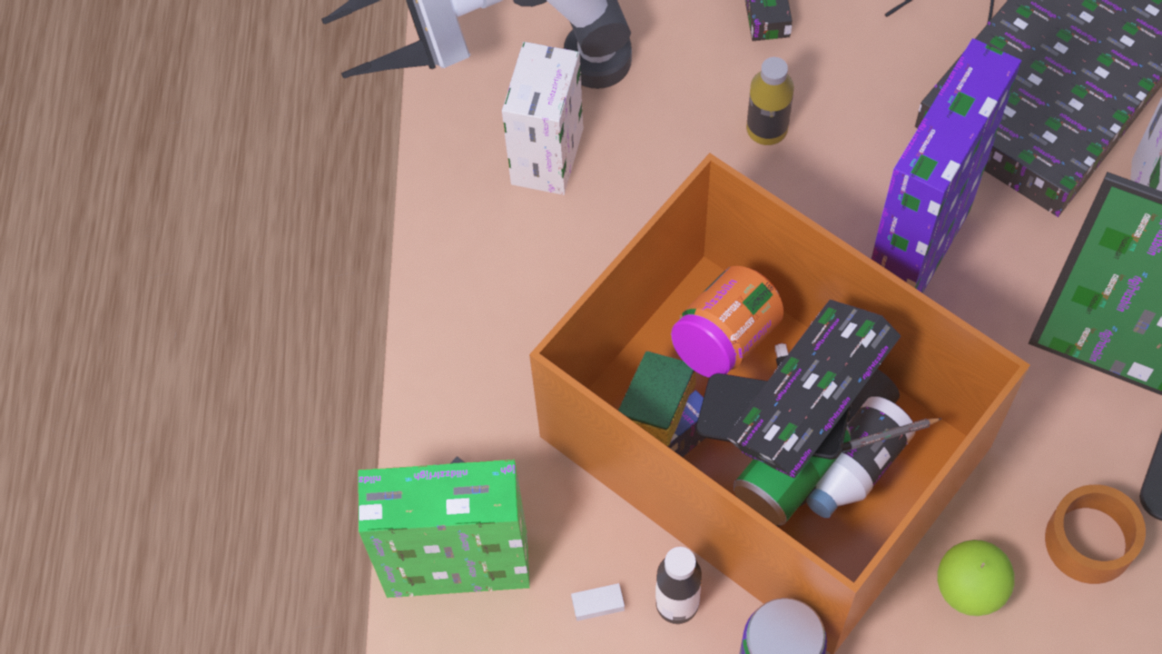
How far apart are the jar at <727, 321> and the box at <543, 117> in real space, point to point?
0.32 m

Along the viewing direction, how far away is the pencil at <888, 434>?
1.85 m

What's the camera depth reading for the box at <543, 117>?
1.99 m

